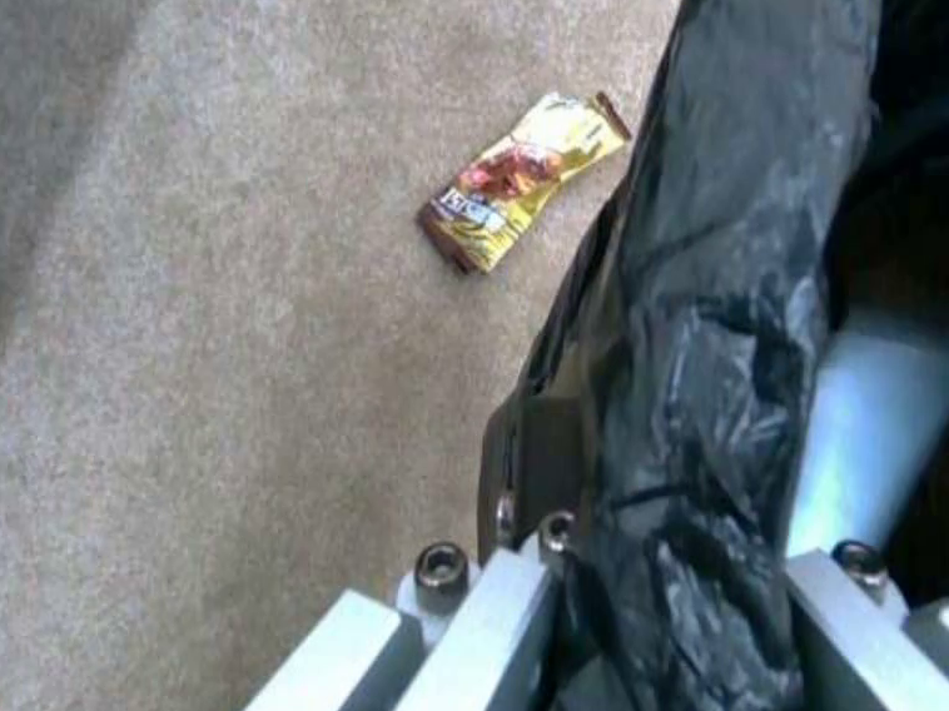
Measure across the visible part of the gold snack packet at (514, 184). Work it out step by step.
Real size ≈ 19.6 cm
Opposite edges: (442, 251), (608, 100)
Size in the image = sqrt((608 - 442)^2 + (251 - 100)^2) = 224 px
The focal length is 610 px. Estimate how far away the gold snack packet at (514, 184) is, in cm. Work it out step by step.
Depth = focal length * real size / size in the image = 610 * 19.6 / 224 = 53.4 cm
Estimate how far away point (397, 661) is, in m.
0.080
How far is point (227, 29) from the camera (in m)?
0.485
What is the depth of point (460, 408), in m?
0.485
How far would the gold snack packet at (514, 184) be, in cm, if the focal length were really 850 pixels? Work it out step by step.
Depth = focal length * real size / size in the image = 850 * 19.6 / 224 = 74.4 cm
